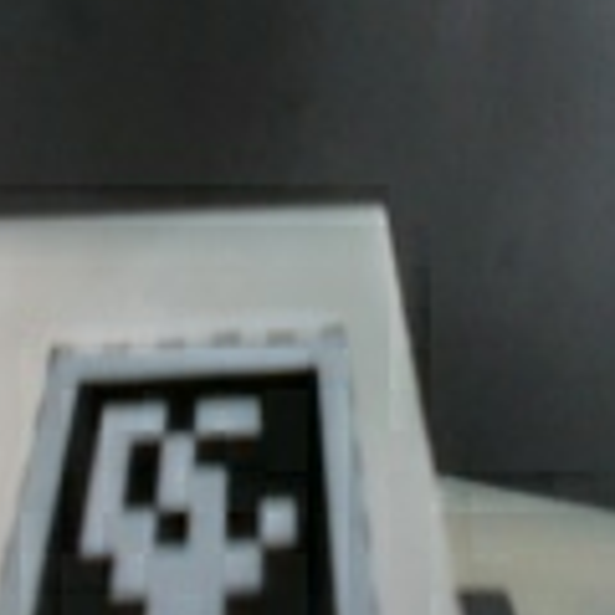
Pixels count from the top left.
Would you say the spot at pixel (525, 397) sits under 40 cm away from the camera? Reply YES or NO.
YES
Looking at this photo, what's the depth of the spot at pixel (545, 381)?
approx. 16.7 cm
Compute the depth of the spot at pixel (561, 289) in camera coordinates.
approx. 16.1 cm
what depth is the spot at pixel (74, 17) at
approx. 13.3 cm
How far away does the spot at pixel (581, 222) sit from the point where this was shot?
approx. 15.8 cm
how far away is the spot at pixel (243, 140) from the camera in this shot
approx. 14.3 cm
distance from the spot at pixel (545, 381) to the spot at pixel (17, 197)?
approx. 10.4 cm
